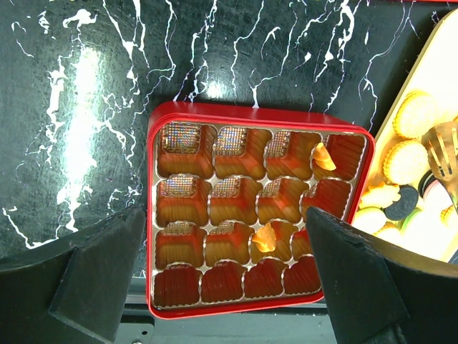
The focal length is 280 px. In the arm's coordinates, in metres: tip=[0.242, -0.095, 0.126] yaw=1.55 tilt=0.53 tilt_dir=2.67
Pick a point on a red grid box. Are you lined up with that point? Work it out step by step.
Red grid box: pixel (257, 112)
Where the gripper would land: (196, 149)
Offset right in the image ≈ 0.050 m
Offset up in the image ≈ 0.034 m
Image right, in the arm's axes = (cos(yaw), sin(yaw)) = (cos(1.55), sin(1.55)) = (0.021, 1.000)
Image up, in the arm's axes = (-sin(yaw), cos(yaw)) = (-1.000, 0.021)
Move = offset right * image right + offset up * image up = 0.050 * (0.021, 1.000) + 0.034 * (-1.000, 0.021) = (-0.033, 0.051) m
Goal = tip + move = (0.242, -0.095) + (-0.033, 0.051) = (0.209, -0.044) m
Length of the move = sqrt((-0.033)^2 + 0.051^2) = 0.061 m
Lined up (within 0.02 m)? 0.061 >= 0.02, so no
